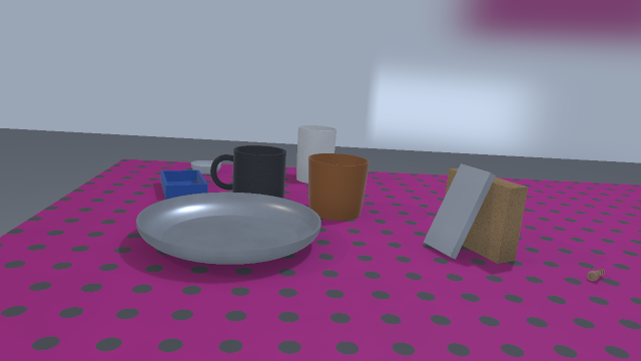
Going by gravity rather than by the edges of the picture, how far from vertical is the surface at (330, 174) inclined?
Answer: 3°
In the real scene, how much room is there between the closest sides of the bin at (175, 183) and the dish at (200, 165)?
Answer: 0.059 meters
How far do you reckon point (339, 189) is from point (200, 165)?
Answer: 0.399 meters
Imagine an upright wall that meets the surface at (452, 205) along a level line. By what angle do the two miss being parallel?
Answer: 24°
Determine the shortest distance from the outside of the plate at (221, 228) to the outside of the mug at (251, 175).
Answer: 0.037 meters
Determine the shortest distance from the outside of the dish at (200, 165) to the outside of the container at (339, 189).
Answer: 0.264 meters
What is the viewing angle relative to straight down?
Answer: 76°
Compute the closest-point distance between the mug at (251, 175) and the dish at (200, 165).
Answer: 0.142 meters
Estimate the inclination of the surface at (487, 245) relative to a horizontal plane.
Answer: 90°
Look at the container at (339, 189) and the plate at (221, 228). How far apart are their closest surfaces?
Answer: 0.045 meters
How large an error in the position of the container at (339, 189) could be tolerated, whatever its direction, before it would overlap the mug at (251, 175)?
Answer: 0.046 meters
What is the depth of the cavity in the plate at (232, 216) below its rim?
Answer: 0.027 meters
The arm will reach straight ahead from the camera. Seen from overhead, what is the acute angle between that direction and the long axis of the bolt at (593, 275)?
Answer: 51°
